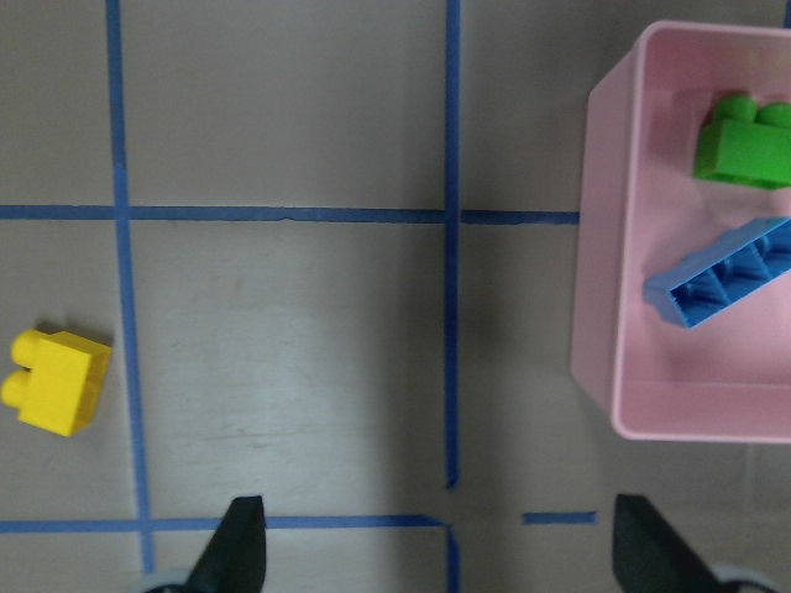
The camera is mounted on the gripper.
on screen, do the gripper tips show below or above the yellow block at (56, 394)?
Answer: In the image, the gripper tips are below the yellow block at (56, 394).
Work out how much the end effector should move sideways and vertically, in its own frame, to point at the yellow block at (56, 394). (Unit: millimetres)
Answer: In the gripper's own frame, pointing the fingers straight at the yellow block at (56, 394) calls for a shift of 251 mm to the left and 35 mm down.
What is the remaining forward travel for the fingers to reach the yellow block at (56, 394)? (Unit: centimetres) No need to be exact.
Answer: 23 cm more.
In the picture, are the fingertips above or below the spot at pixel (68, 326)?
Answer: In the picture, the fingertips are below the spot at pixel (68, 326).
